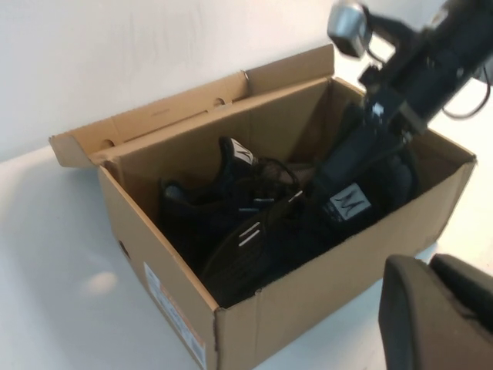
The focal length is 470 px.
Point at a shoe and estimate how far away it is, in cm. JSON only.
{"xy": [197, 217], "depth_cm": 46.5}
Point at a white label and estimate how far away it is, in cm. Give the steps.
Pixel: (350, 202)
Edge pixels: (337, 210), (363, 193)
Size in pixels = √((363 − 337)² + (210 − 193)²) = 31 px
Real size ≈ 3.2 cm
Depth = focal length × real size / size in pixels = 470 × 3.2 / 31 = 48.5 cm
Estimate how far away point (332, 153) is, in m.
0.421
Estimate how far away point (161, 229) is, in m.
0.491
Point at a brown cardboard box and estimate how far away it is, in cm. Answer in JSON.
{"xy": [281, 107], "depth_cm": 55.4}
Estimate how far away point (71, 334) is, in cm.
45.5
